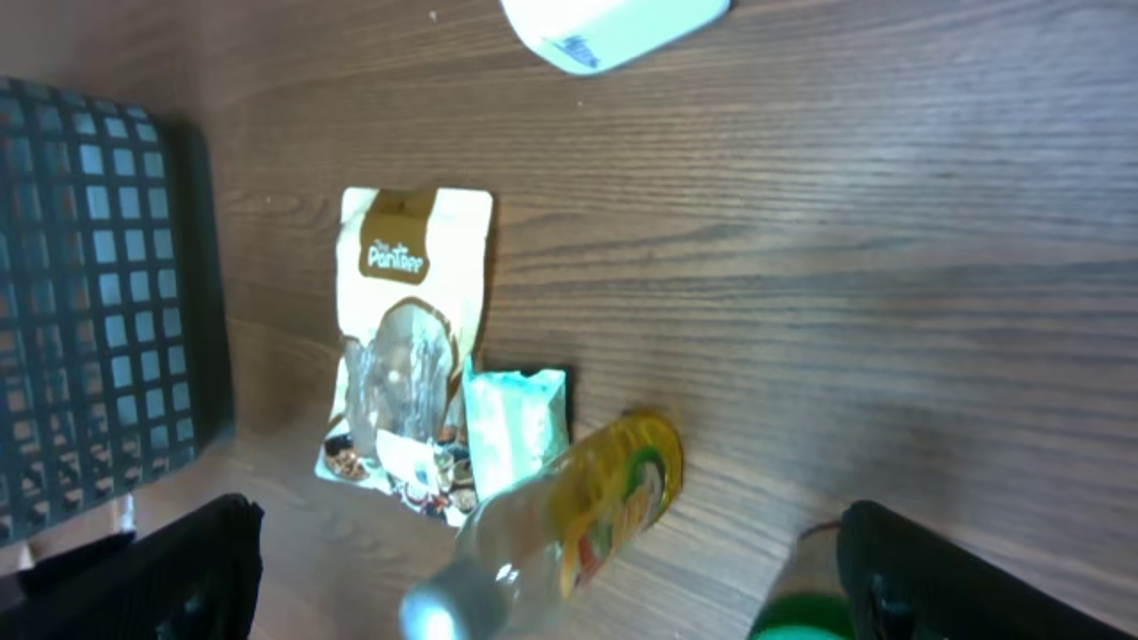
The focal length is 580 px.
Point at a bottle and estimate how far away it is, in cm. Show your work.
Pixel: (552, 527)
Edge pixels: (502, 492), (586, 581)
Size in the image = √((586 − 502)² + (581 − 492)²) = 122 px
True size ≈ 5.1 cm
Depth = focal length × true size / size in the image = 580 × 5.1 / 122 = 24.2 cm
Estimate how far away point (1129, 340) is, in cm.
20.4
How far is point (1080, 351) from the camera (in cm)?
21.2
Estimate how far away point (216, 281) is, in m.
0.571
